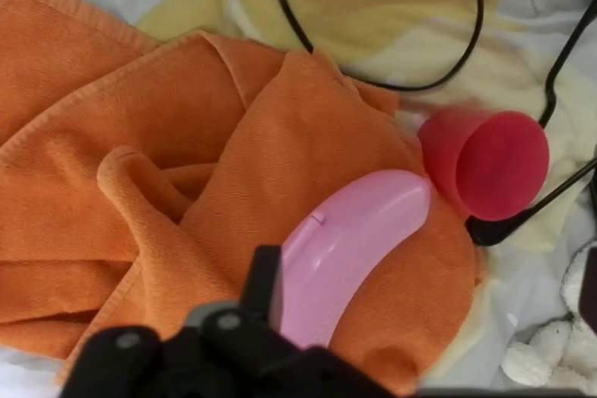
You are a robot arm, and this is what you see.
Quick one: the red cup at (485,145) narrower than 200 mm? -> yes
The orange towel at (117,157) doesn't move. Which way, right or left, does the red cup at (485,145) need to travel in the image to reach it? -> left
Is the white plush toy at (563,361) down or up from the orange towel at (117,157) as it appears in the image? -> down
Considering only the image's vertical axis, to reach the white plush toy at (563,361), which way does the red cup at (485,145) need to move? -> down
